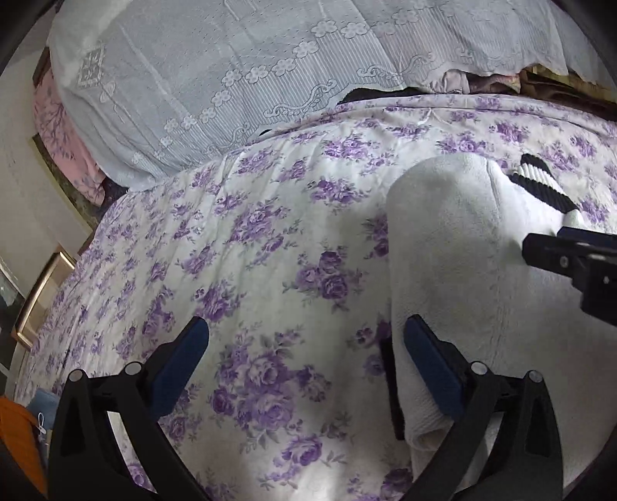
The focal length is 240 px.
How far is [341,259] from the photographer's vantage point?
18.3 centimetres

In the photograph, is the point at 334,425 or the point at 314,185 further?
the point at 314,185

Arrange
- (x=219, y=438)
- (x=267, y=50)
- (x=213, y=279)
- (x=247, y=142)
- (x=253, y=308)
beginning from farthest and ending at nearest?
(x=247, y=142) → (x=267, y=50) → (x=213, y=279) → (x=253, y=308) → (x=219, y=438)

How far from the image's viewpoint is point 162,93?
1.373 ft

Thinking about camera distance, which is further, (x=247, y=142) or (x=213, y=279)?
(x=247, y=142)

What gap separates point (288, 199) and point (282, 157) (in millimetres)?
110

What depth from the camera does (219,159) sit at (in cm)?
44.9

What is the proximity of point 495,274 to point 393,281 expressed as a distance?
0.059m

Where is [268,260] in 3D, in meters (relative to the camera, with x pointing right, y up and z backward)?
(-0.031, -0.006, -0.202)

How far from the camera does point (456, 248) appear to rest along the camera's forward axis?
10.7 cm

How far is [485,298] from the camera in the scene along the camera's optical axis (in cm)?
9.1

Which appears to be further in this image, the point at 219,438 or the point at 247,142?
the point at 247,142

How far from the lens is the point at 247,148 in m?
0.423

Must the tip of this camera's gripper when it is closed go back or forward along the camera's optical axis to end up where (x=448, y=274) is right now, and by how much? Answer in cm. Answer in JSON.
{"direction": "back", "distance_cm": 2.5}

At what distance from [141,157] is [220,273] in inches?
25.95

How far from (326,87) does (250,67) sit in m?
0.173

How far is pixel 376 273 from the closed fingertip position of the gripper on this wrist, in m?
0.066

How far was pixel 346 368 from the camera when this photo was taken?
12.6cm

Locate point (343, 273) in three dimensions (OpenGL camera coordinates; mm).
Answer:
(28, -15, -175)

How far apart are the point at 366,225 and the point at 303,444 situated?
0.566 ft

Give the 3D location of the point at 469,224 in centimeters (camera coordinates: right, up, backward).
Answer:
(8.9, 1.6, -10.6)

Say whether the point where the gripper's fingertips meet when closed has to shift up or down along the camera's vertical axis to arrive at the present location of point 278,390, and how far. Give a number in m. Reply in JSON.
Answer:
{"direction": "down", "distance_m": 0.045}

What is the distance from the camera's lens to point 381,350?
127 mm

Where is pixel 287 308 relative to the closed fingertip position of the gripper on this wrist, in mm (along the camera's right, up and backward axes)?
(-12, -4, -31)

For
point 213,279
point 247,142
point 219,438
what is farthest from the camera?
point 247,142

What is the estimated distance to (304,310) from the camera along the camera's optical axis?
6.18 inches

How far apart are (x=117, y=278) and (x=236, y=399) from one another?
37.3 centimetres
